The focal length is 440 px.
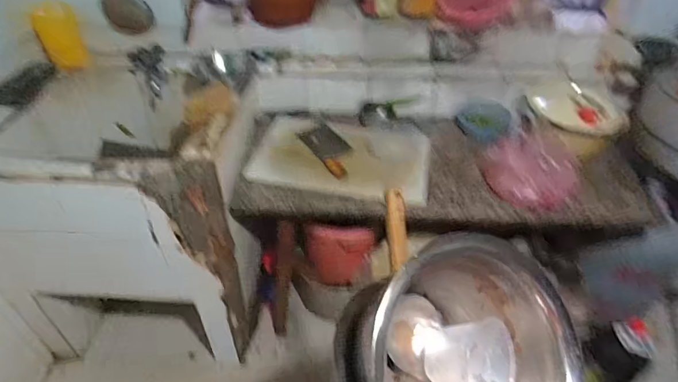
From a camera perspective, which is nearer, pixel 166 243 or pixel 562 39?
pixel 166 243

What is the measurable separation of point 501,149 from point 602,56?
0.456 metres

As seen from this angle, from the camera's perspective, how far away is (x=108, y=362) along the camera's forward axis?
135.3cm

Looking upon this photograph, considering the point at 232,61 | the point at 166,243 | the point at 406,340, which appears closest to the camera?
the point at 406,340

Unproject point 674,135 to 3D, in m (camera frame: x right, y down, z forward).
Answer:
(0.825, -0.136, 1.084)

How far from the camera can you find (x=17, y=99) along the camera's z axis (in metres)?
1.200

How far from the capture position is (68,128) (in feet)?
4.389

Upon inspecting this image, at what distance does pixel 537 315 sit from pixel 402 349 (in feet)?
0.550

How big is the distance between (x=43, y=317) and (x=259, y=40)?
103.4 centimetres

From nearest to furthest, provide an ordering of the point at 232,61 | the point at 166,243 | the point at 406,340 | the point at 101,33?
1. the point at 406,340
2. the point at 166,243
3. the point at 232,61
4. the point at 101,33

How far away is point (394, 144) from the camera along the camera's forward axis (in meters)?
1.226

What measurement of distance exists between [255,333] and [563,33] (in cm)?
135.8

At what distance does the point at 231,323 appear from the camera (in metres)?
1.289

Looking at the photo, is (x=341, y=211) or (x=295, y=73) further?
(x=295, y=73)

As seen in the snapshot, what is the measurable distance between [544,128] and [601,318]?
2.164 feet

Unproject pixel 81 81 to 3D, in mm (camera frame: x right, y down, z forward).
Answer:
(-793, -337, 1358)

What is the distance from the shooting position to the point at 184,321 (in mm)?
1459

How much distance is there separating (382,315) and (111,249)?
121.0 cm

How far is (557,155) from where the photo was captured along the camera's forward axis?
1.080 metres

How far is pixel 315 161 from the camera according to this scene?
1167 millimetres

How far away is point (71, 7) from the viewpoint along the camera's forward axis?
50.86 inches

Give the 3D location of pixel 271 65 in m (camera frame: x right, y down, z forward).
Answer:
(-0.202, -0.374, 1.320)

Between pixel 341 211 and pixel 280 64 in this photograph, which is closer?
pixel 341 211
